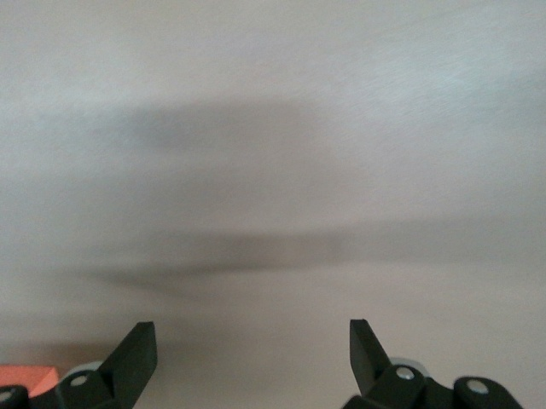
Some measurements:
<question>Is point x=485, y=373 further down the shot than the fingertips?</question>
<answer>Yes.</answer>
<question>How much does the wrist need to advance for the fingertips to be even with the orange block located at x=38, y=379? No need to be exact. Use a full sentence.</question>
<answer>Looking down the gripper's axis, the fingertips are behind the orange block located at x=38, y=379 by 0.13 m.</answer>
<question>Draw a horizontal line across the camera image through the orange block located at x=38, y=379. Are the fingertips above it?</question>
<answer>Yes.</answer>
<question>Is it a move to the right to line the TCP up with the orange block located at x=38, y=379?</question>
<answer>No.</answer>
